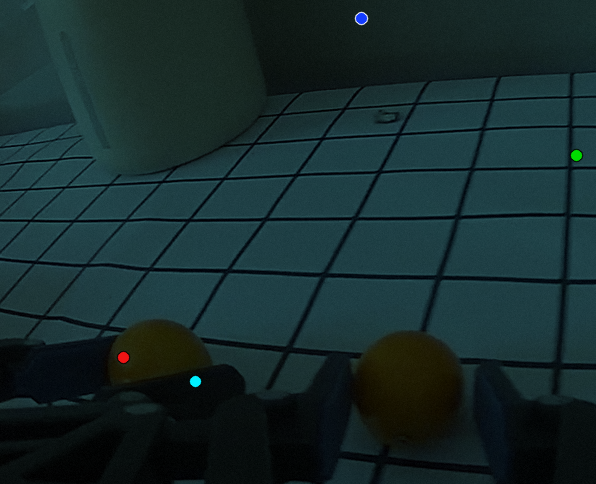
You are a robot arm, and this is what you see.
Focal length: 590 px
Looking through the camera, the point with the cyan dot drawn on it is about 17.2 cm away.
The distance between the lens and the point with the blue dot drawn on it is 39.5 cm.
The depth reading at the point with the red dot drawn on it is 18.7 cm.
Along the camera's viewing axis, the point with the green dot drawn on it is 26.2 cm out.
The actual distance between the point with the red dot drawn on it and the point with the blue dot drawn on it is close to 30.0 cm.
